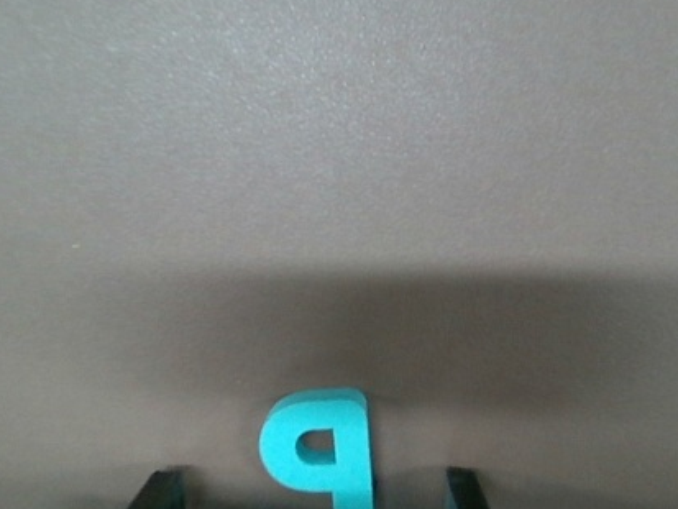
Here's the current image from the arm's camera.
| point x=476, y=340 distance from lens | 14.8 cm |
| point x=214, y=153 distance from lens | 14.8 cm |
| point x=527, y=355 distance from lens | 14.8 cm |
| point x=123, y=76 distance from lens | 14.7 cm |
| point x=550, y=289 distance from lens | 14.6 cm |
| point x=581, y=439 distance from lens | 14.9 cm |
